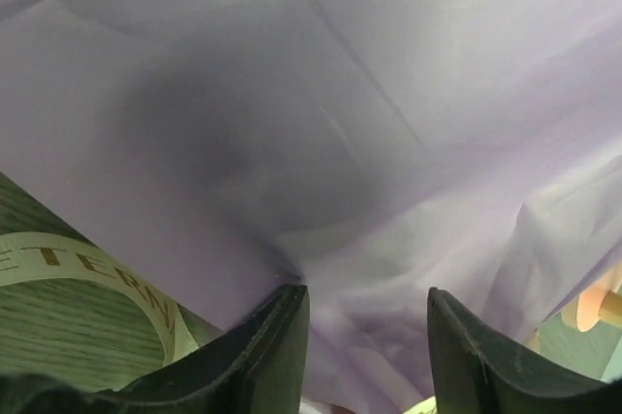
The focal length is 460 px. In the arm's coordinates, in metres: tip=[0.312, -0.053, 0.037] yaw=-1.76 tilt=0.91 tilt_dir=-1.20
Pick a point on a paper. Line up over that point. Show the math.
Paper: pixel (373, 129)
Going straight down, the gripper lands at: (329, 278)
Offset right in the picture ≈ 0.012 m
Offset up in the picture ≈ 0.051 m
Picture right, in the arm's axes = (cos(yaw), sin(yaw)) = (cos(-1.76), sin(-1.76)) = (-0.188, -0.982)
Picture up, in the arm's axes = (-sin(yaw), cos(yaw)) = (0.982, -0.188)
Move = offset right × picture right + offset up × picture up = 0.012 × (-0.188, -0.982) + 0.051 × (0.982, -0.188) = (0.048, -0.021) m
New position = tip + move = (0.312, -0.053) + (0.048, -0.021) = (0.360, -0.074) m
Length of the move = √(0.048² + (-0.021)²) = 0.052 m
Lined up to begin with (within 0.02 m)? 0.052 ≥ 0.02, so no
